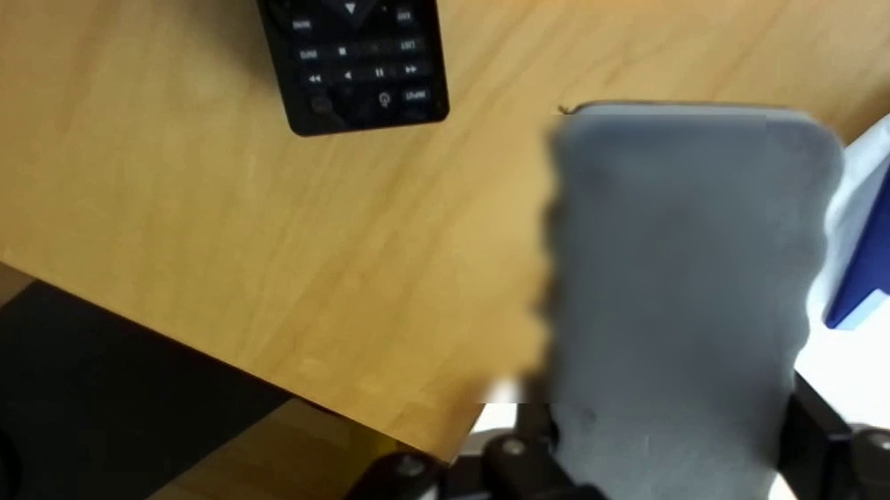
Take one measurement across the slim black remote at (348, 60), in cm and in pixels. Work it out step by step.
Real span ~ 5.3 cm
Edge pixels: (275, 69), (442, 50)
Span in the image = sqrt((442 - 275)**2 + (69 - 50)**2) = 168 px
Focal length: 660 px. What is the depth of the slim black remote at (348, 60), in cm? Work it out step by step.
Depth = focal length * real span / span in the image = 660 * 5.3 / 168 = 20.8 cm
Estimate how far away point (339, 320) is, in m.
0.289
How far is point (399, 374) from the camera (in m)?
0.311
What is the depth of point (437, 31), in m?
0.212
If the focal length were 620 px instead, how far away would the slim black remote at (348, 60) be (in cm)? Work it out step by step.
Depth = focal length * real span / span in the image = 620 * 5.3 / 168 = 19.6 cm
